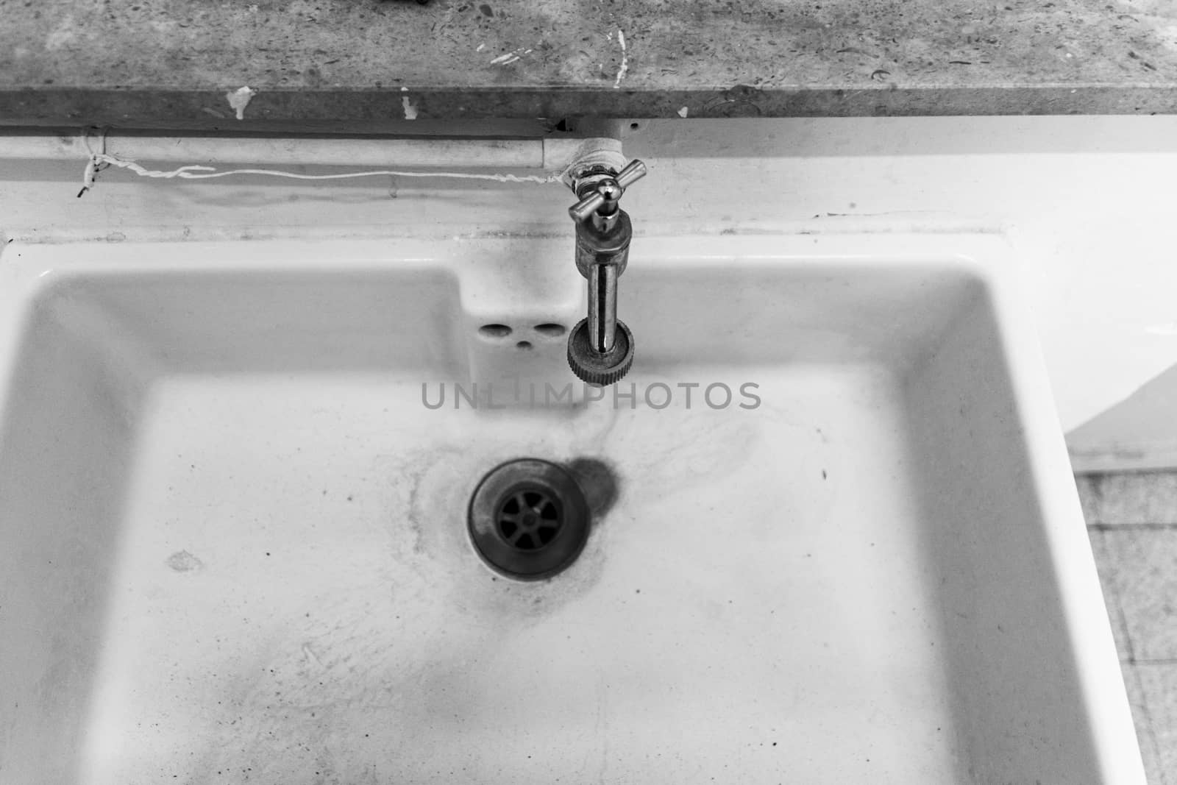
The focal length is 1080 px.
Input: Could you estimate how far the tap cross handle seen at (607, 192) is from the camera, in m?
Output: 0.579m.
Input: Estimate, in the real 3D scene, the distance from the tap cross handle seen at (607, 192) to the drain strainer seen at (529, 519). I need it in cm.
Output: 28.8cm.
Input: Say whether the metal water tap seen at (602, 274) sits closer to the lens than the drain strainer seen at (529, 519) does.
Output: Yes.
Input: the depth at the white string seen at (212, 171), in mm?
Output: 662mm.
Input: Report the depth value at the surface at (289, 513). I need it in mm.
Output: 763mm.
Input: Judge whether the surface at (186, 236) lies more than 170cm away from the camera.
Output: No.
